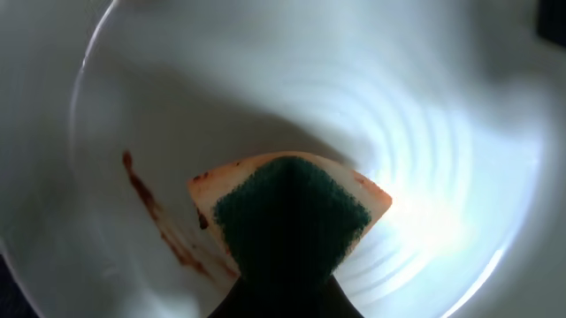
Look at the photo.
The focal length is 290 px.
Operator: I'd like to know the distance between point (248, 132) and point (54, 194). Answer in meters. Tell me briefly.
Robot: As the crow flies, point (248, 132) to point (54, 194) is 0.065 m.
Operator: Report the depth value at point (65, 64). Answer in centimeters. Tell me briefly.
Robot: Relative to the camera, point (65, 64) sits at a depth of 8.6 cm.
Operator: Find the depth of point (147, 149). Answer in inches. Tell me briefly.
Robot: Measured from the camera, point (147, 149) is 3.8 in away.
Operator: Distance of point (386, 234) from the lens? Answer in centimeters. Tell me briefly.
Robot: The camera sees point (386, 234) at a depth of 10.5 cm.
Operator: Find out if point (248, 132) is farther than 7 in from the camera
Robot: Nope.
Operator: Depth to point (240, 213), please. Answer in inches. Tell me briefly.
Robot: The range from the camera to point (240, 213) is 3.0 in.
